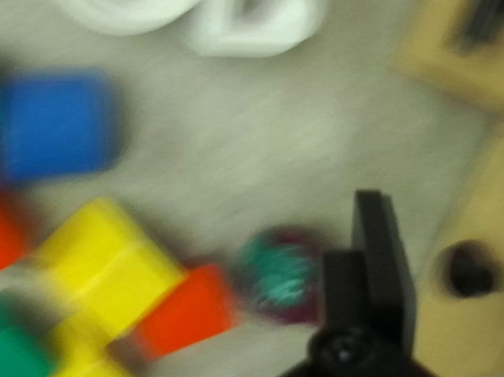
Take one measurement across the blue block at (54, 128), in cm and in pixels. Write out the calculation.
Actual size ~ 4.0 cm
Edge pixels: (52, 73), (57, 177)
Apparent size = sqrt((57 - 52)**2 + (177 - 73)**2) = 104 px
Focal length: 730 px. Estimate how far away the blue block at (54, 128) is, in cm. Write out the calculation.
Depth = focal length * actual size / apparent size = 730 * 4.0 / 104 = 28.1 cm
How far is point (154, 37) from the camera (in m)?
0.31
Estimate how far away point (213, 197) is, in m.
0.35
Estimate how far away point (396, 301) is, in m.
0.11
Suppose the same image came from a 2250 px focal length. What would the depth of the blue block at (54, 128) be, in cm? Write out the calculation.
Depth = focal length * actual size / apparent size = 2250 * 4.0 / 104 = 86.5 cm
